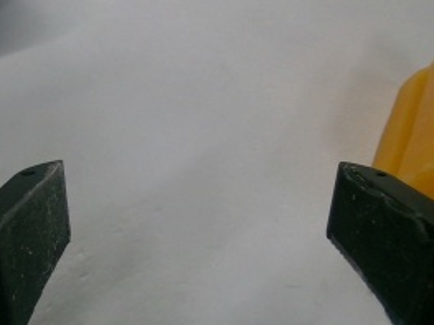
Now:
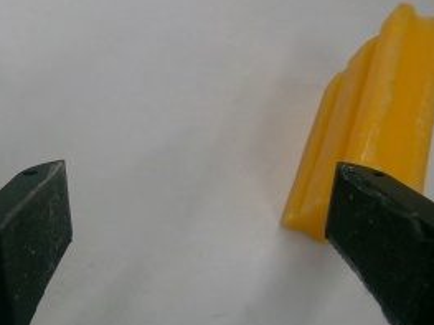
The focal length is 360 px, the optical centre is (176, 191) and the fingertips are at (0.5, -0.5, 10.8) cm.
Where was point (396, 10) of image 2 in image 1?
out of view
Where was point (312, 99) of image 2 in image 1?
[388, 96]
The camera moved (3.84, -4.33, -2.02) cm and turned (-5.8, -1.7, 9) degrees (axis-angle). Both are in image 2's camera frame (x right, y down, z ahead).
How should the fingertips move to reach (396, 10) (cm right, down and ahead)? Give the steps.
Match in image 1: out of view, so can't triangulate
Estimated depth ≈ 18.1 cm
Right of the camera ≈ 11.2 cm
Down from the camera ≈ -9.2 cm
From the fingertips = (right, down, depth) - fingertips = (11.2, -9.2, 18.1) - (0.5, -0.5, 10.8) = (10.7, -8.7, 7.3) cm
Between the fingers? no
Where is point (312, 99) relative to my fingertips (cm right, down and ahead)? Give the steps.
Match in image 1: (388, 96)
Lens distortion: small
Without the rotation = (388, 96) rotated by (5.8, 1.7, -9) degrees = (390, 19)
Parallax in y = 19 - 99 = -80 px
Pixels from centre = 19 - 191 = -172 px
Depth = (focal length × move down - pixels from centre × move ahead) / parallax = (360 × (-4.33) - (-172) × (-2.02)) / (-80) = (-1558.8 - 347.44) / (-80) = -1906.24 / (-80) = 23.8 cm
Right of the camera = (x - centre x) × depth / focal length = (312 - 176) × 23.8 / 360 = 9.0 cm
Down from the camera = (y - centre y) × depth / focal length = (99 - 191) × 23.8 / 360 = -6.1 cm
From the fingertips = (right, down, depth) - fingertips = (9.0, -6.1, 23.8) - (0.5, -0.5, 10.8) = (8.5, -5.6, 13.0) cm
Between the fingers? no
